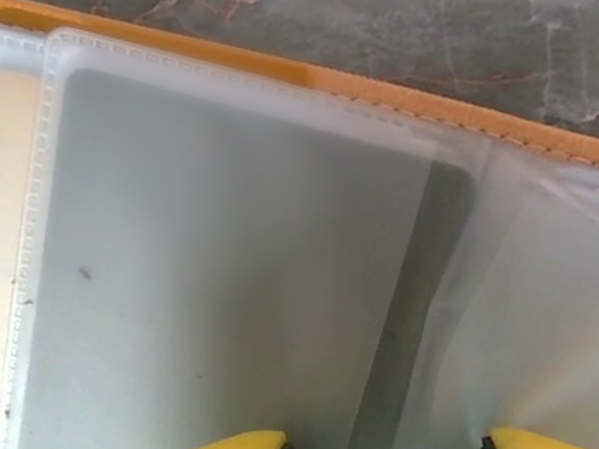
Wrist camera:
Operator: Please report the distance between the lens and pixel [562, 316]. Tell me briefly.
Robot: Looking through the camera, pixel [562, 316] is about 8.5 centimeters away.
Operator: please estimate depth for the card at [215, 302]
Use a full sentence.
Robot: The estimated depth of the card at [215, 302] from the camera is 9.7 centimeters.
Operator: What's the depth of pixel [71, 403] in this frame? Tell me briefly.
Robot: The camera sees pixel [71, 403] at a depth of 10.6 centimeters.
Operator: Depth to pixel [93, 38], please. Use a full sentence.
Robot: The distance from the camera to pixel [93, 38] comes out to 9.2 centimeters.
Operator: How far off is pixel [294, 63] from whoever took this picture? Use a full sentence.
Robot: Relative to the camera, pixel [294, 63] sits at a depth of 9.0 centimeters.
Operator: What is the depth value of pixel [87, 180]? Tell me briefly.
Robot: Pixel [87, 180] is at a depth of 9.7 centimeters.
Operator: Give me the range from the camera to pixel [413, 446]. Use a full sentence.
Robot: The distance from the camera to pixel [413, 446] comes out to 9.6 centimeters.
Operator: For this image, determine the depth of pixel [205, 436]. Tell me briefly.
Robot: From the lens, pixel [205, 436] is about 10.3 centimeters away.
